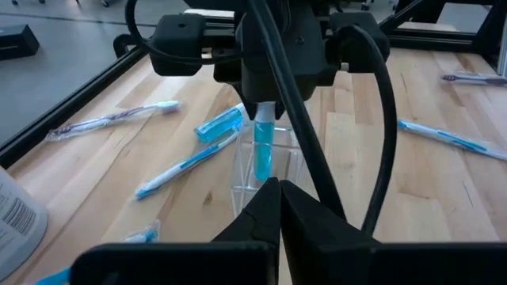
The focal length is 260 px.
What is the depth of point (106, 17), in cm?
321.9
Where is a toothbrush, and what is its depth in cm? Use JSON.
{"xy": [184, 166], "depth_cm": 32.1}
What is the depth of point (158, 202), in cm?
29.3
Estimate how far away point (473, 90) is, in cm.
45.0
